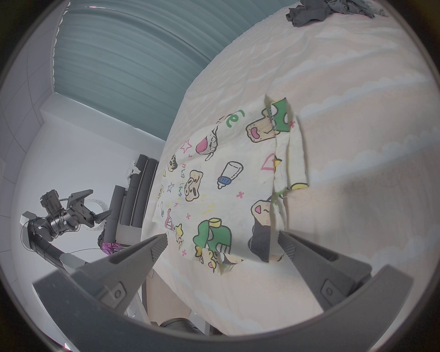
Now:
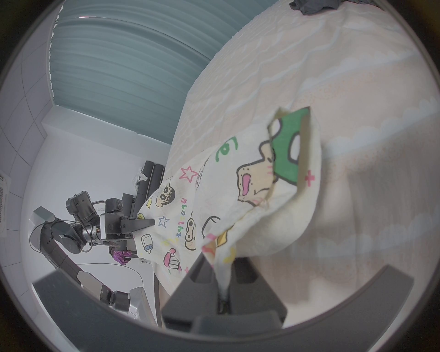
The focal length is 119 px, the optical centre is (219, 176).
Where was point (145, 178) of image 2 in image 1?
[138, 171]
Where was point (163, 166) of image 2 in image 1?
[156, 160]
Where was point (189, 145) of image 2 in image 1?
[185, 134]
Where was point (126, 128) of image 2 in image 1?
[122, 121]
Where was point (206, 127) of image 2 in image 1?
[202, 117]
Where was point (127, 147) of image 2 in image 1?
[122, 140]
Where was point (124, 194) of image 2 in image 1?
[116, 186]
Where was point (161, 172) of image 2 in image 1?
[154, 166]
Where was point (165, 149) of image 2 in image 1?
[159, 144]
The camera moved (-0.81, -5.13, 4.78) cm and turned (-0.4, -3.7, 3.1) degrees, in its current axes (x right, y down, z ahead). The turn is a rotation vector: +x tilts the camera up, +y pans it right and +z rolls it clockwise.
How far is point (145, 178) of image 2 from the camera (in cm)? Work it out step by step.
Match in image 1: (138, 171)
Lens distortion: too large to triangulate
Estimated depth: about 176.6 cm
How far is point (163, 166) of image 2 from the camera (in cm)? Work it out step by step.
Match in image 1: (156, 160)
Lens distortion: too large to triangulate
Estimated depth: about 205.1 cm
